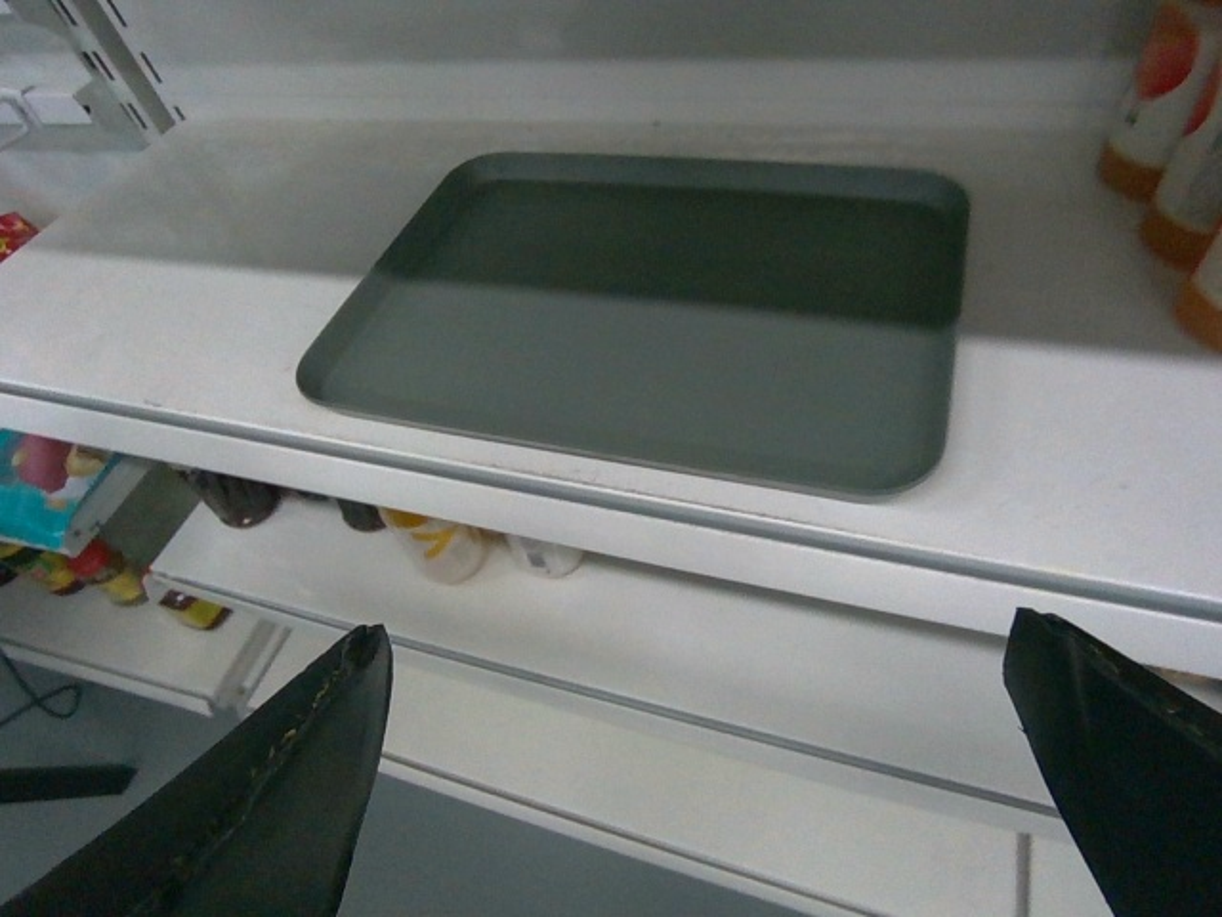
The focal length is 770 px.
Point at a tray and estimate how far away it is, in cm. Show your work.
Pixel: (701, 316)
Edge pixels: (366, 277), (954, 340)
Apparent size = √((954 − 366)² + (340 − 277)²) = 591 px
Actual size ≈ 35.3 cm
Depth = focal length × actual size / apparent size = 770 × 35.3 / 591 = 46.0 cm
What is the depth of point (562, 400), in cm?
40.4
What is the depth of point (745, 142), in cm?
55.5
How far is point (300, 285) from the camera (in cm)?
52.1
